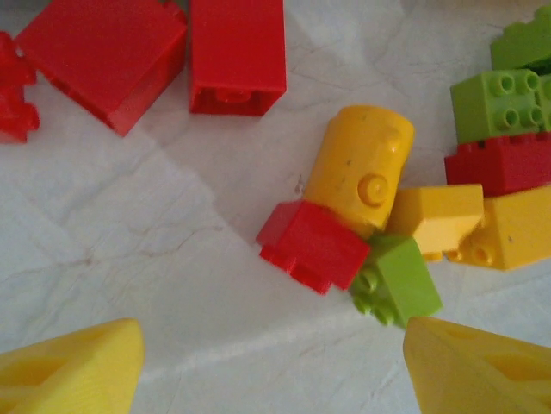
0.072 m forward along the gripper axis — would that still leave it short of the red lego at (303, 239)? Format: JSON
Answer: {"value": false}
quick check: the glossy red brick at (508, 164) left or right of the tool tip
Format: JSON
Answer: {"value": "right"}
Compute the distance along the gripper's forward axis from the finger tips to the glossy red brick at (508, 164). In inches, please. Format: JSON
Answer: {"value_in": 2.7}
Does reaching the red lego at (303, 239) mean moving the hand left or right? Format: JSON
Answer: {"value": "right"}
